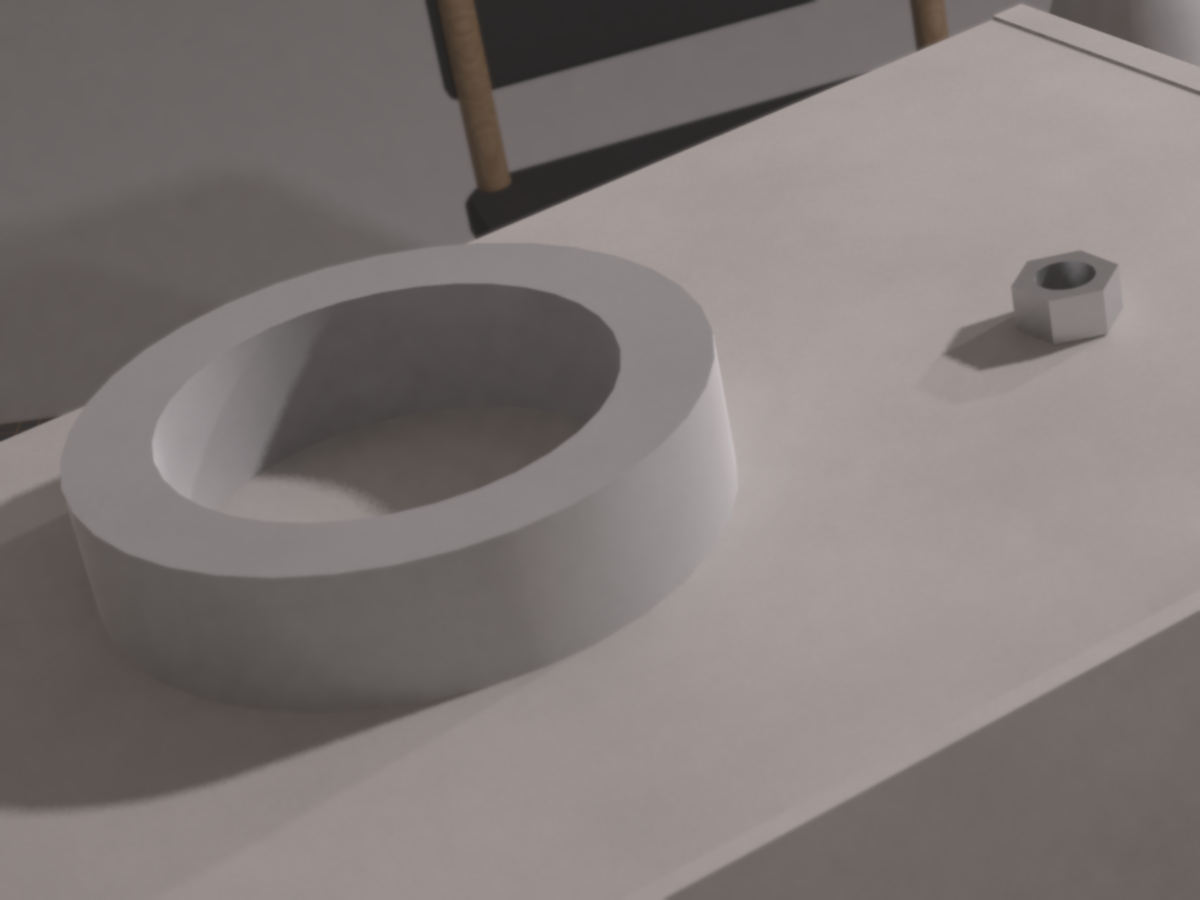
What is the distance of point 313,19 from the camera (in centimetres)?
419.7

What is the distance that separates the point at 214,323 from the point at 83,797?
0.343 ft

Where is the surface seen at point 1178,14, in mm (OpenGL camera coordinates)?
(191, 143, -1019)

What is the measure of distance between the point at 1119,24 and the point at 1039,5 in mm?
2827

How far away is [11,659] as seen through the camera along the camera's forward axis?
48.9 cm

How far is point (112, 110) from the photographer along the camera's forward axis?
4036mm

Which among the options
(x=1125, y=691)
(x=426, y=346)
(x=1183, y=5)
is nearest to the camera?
(x=1125, y=691)

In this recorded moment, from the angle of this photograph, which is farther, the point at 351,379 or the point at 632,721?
the point at 351,379

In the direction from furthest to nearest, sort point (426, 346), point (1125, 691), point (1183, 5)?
point (1183, 5), point (426, 346), point (1125, 691)

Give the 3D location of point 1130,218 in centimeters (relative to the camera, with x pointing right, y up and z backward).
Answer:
(9.5, 4.1, -55.3)

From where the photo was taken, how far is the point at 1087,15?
1.025 m

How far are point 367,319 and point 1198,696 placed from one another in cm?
16.0

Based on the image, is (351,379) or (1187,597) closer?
(1187,597)

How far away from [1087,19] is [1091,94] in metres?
0.435

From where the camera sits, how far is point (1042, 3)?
149.48 inches

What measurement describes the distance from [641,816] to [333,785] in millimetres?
48

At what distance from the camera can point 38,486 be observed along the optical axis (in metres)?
0.538

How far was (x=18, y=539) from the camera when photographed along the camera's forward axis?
1.714 ft

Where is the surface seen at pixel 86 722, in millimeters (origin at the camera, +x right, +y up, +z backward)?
(-78, -41, -469)

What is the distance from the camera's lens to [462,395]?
1.752 feet

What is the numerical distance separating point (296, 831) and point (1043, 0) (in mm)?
3475

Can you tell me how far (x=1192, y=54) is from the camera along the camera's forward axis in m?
1.024

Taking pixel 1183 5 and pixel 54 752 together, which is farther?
pixel 1183 5
